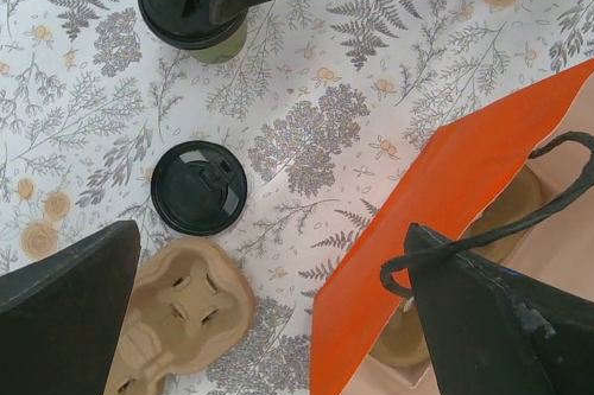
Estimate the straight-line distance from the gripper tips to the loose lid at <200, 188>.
0.318 m

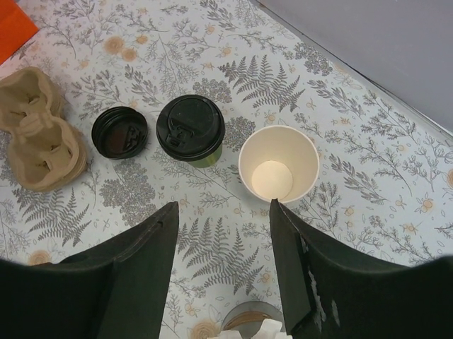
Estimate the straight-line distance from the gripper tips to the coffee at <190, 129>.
0.219 m

